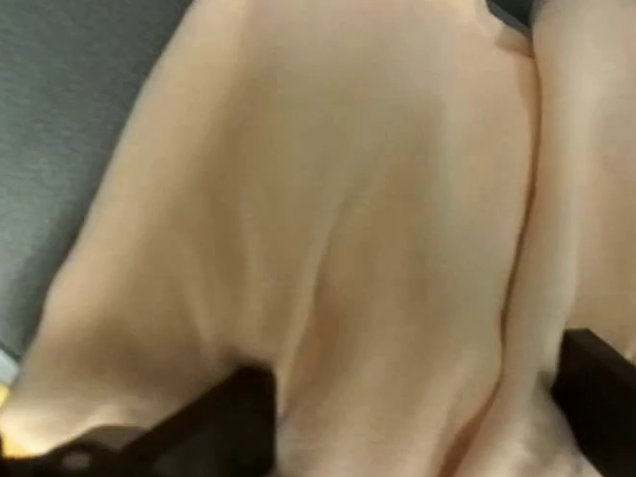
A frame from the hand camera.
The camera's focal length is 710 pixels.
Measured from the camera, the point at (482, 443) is 150 millimetres away.
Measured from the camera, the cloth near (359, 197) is 155 millimetres away.
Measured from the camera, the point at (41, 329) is 135 millimetres away.
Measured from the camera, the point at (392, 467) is 145 millimetres away.
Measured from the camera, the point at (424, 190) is 158 millimetres away.
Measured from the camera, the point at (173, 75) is 148 millimetres away.
